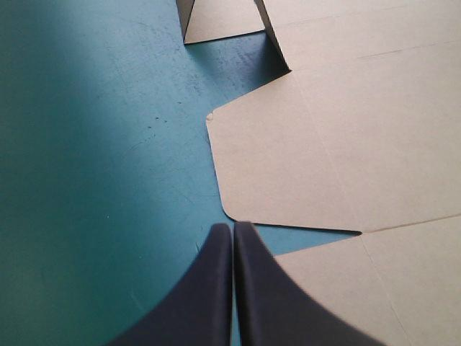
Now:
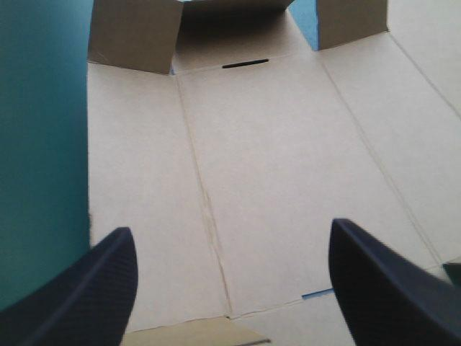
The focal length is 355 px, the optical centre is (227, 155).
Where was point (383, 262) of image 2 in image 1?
on the gripper
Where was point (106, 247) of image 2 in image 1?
on the gripper
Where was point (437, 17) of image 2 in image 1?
out of view
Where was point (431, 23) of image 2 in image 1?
out of view
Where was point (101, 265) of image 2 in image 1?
on the gripper
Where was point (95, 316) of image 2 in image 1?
on the gripper
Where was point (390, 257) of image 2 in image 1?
on the gripper
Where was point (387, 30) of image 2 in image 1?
out of view
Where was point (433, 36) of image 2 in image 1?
out of view
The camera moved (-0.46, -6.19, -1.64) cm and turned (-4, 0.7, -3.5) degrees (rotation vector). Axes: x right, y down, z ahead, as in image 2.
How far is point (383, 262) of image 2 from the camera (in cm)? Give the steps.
Same point in image 1: it moves with the camera, so can't triangulate
Estimated depth ≈ 8.7 cm
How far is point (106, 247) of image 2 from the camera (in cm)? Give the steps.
Same point in image 1: it moves with the camera, so can't triangulate
Estimated depth ≈ 9.9 cm
